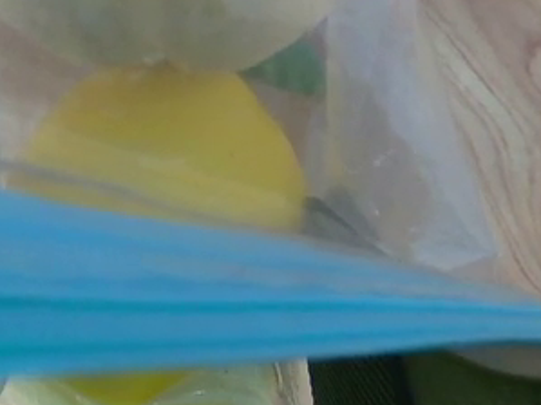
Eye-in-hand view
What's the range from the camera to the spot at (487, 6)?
16.2 cm
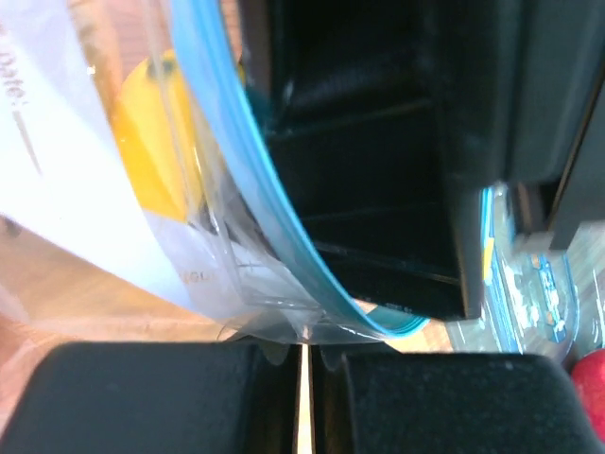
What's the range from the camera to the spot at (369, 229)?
7.2 cm
